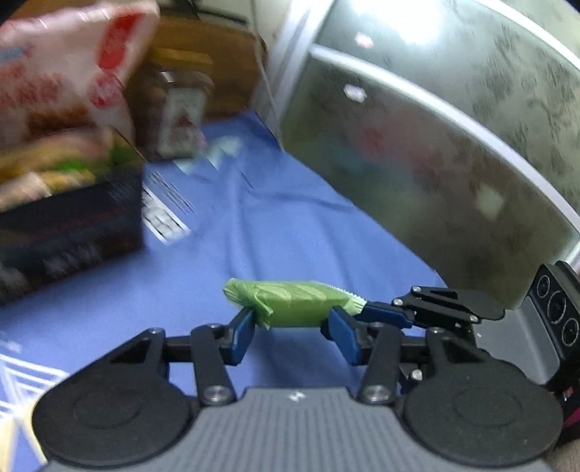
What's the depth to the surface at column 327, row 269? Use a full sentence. From where the picture was taken, the surface at column 327, row 269 is about 29.1 cm away.
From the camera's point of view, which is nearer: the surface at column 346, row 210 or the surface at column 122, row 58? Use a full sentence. The nearer to the camera, of the surface at column 346, row 210 and the surface at column 122, row 58, is the surface at column 122, row 58.
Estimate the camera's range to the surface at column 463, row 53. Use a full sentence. Relative to the camera, the surface at column 463, row 53 sits at a depth of 31.3 cm.
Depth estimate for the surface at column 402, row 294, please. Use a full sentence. Along the camera's viewing axis, the surface at column 402, row 294 is 31.4 cm out.
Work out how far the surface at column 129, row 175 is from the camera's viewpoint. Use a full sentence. Measured from the camera, the surface at column 129, row 175 is 17.1 cm away.
